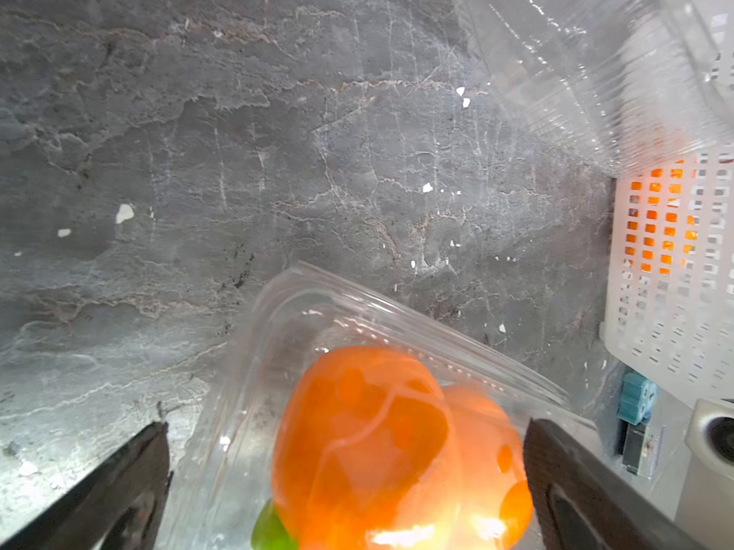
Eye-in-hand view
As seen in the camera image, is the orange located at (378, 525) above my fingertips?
no
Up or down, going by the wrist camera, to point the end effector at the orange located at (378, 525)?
down
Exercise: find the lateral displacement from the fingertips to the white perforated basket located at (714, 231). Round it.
right by 10 inches
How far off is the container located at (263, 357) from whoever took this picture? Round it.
roughly 6 inches
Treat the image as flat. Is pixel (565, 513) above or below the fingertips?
below
